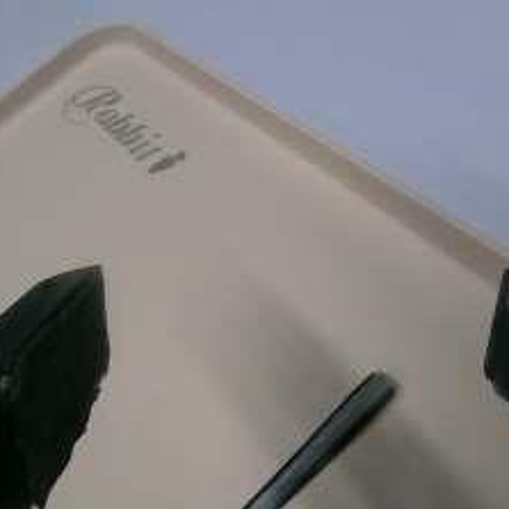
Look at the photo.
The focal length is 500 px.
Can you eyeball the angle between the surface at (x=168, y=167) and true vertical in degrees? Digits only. 89
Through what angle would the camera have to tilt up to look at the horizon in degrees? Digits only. 54
